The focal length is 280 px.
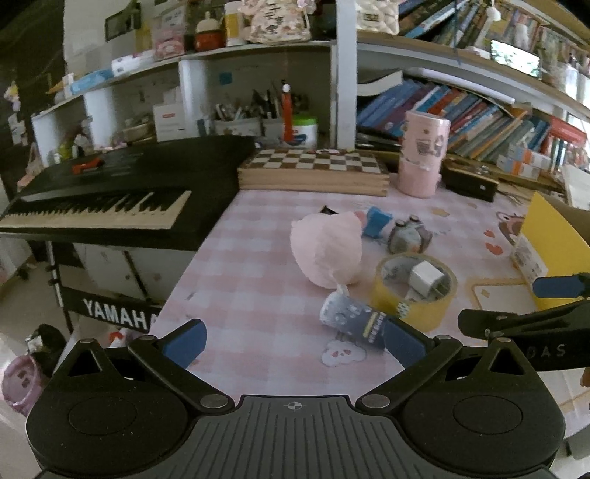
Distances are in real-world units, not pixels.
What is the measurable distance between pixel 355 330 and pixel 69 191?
0.772 meters

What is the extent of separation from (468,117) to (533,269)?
1.601 ft

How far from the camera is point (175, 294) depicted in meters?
0.306

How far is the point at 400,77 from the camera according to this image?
1.665 ft

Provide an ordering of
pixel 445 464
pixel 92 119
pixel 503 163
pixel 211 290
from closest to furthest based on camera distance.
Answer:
pixel 445 464 → pixel 211 290 → pixel 503 163 → pixel 92 119

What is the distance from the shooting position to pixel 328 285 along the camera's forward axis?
12.02 inches

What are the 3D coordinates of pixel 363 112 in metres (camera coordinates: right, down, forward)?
(0.167, -0.353, 0.613)

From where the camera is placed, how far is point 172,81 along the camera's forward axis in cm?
76.4

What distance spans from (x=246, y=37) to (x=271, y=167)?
30.8 cm

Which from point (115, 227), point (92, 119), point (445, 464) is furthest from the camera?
point (92, 119)

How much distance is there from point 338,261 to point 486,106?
65.4cm

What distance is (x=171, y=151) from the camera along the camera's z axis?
1.930 feet

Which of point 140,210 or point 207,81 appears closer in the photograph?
point 140,210

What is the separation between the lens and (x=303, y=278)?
325 millimetres

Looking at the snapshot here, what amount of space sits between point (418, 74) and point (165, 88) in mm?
830

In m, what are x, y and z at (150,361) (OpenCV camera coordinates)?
(-0.046, 0.034, 0.073)

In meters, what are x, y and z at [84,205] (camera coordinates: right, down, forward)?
(-0.497, -0.114, 0.498)

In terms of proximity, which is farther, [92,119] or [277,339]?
[92,119]

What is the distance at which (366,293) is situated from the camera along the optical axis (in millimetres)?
303

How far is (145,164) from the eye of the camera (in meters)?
0.561

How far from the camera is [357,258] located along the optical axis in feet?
0.938

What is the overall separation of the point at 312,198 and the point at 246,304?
26.6cm

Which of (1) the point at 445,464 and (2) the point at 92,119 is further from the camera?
(2) the point at 92,119
